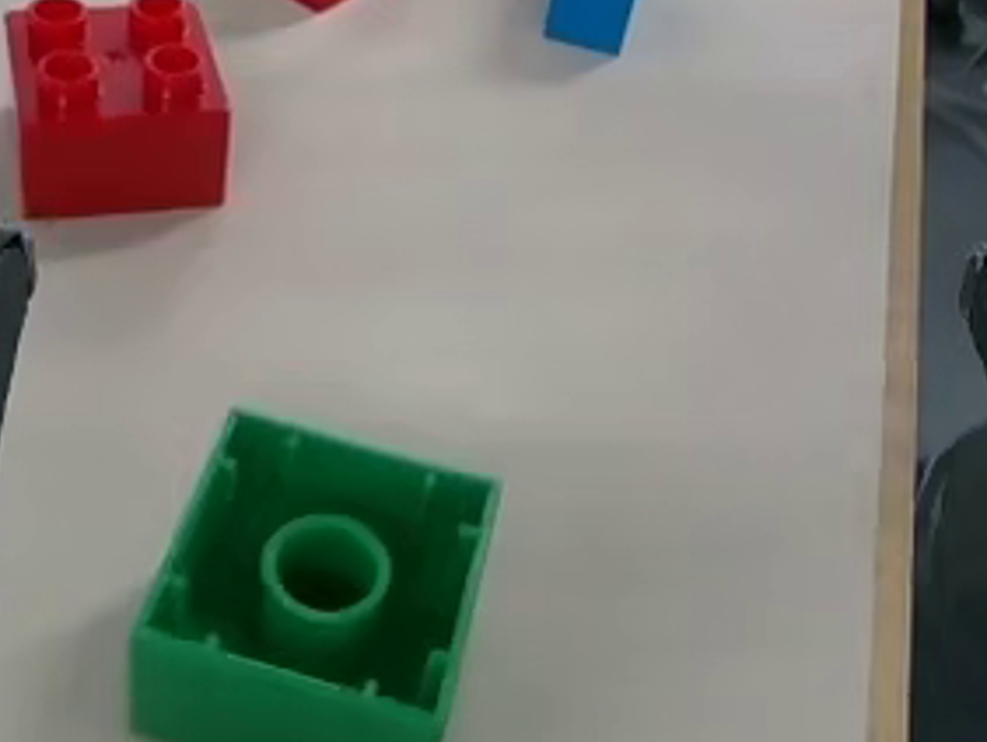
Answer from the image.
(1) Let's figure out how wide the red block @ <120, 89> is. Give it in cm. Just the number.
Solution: 3.1
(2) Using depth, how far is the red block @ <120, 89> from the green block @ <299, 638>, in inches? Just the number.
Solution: 4.0
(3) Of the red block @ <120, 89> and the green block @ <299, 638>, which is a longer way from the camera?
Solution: red block
